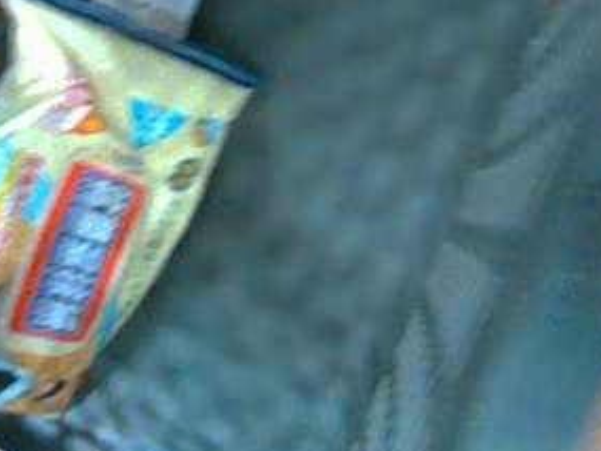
The yellow snack bag at (62, 220) is it farther from camera than the spot at pixel (564, 268)? Answer yes or no.
no
Where along the depth axis is the spot at pixel (7, 234), counting from the camera, in inches? Roughly is fine. Reply in plain English.
Its depth is about 12 in.
What distance is there between the spot at pixel (7, 234) and the yellow snack bag at (62, 220), in inches? Roughly is fine. Reply in plain English.
Roughly 1 in in a straight line.
